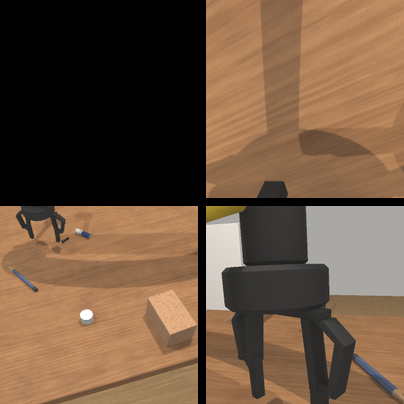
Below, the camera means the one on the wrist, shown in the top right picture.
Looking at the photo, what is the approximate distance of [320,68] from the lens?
132 mm

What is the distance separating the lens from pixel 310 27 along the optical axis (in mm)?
122

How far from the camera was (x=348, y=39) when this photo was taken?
0.394 feet

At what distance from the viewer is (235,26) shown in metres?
0.131
